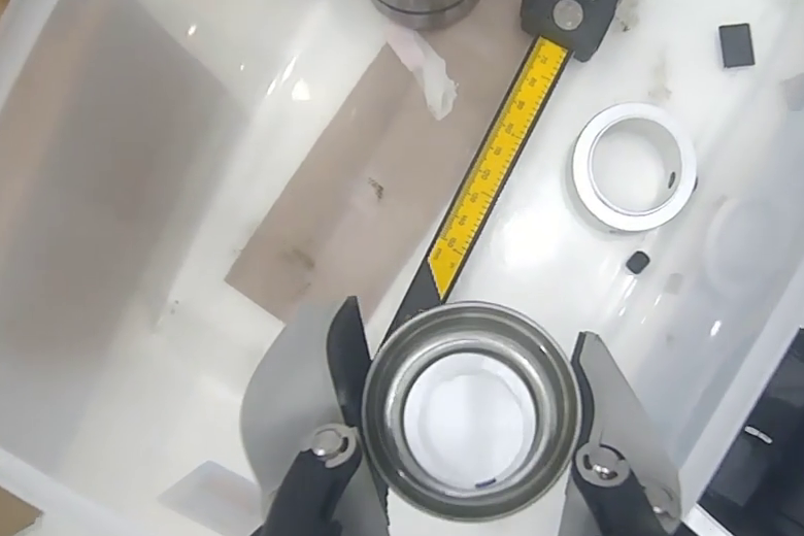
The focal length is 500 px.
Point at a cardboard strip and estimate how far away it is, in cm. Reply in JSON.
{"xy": [383, 170], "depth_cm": 20.2}
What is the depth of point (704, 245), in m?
0.20
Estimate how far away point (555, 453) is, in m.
0.11
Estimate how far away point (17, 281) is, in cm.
13.8
